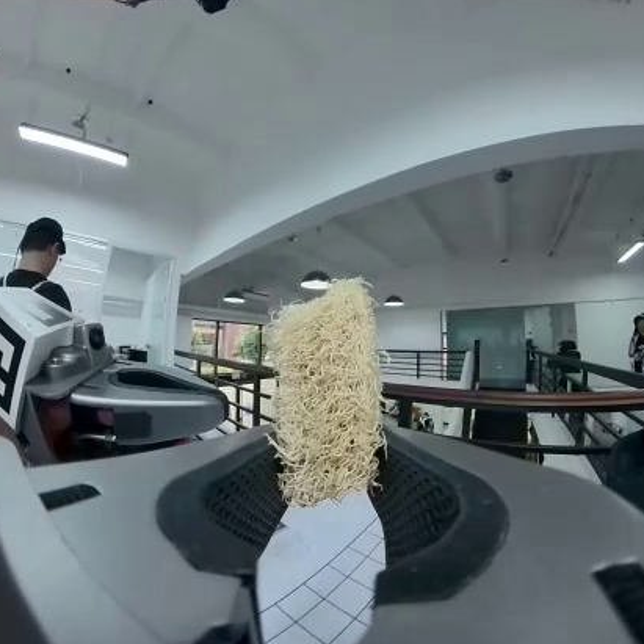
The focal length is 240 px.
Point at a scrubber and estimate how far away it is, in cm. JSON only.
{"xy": [326, 390], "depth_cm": 8.3}
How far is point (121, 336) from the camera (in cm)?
281.1
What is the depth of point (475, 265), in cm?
500.6
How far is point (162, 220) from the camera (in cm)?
270.8
